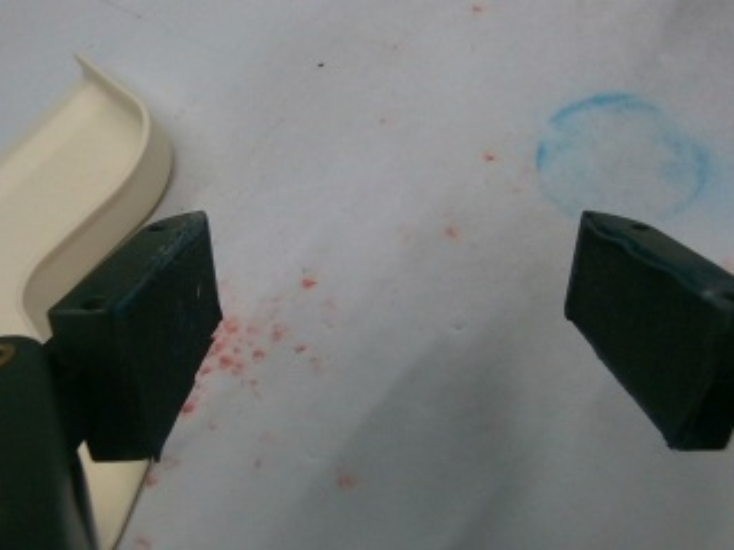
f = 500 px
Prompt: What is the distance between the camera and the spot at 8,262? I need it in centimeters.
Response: That's 19.1 centimetres.

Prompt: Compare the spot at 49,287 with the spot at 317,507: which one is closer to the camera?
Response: The spot at 317,507, it seems.

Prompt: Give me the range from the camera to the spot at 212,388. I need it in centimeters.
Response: About 14.5 centimetres from the camera.

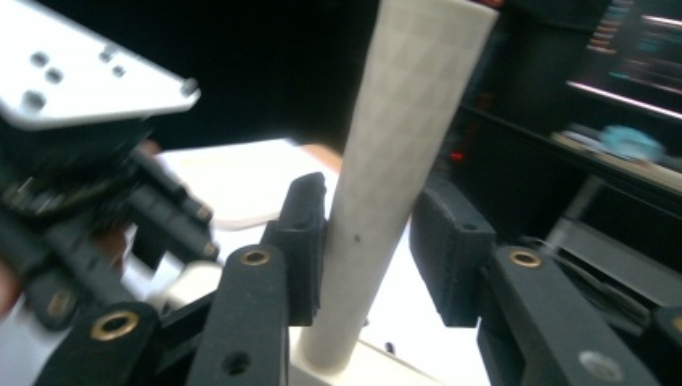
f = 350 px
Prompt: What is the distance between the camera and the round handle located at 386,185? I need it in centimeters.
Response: That's 8.7 centimetres.

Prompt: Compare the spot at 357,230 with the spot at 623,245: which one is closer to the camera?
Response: The spot at 357,230, it seems.

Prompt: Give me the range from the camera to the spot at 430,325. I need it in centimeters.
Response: About 36.8 centimetres from the camera.

